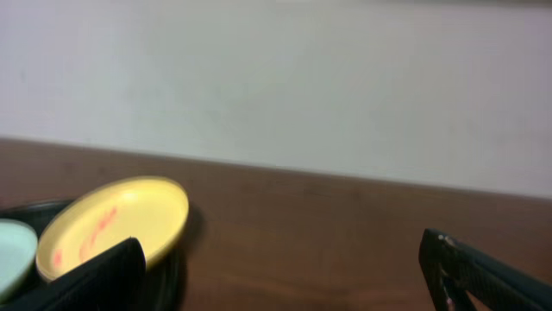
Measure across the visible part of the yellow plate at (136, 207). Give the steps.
True size ≈ 18.1 cm
Opposite edges: (41, 236), (186, 216)
Size in pixels = √((186 - 41)² + (236 - 216)²) = 146 px
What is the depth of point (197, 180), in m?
0.577
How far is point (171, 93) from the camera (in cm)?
61.3
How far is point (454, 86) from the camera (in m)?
0.542
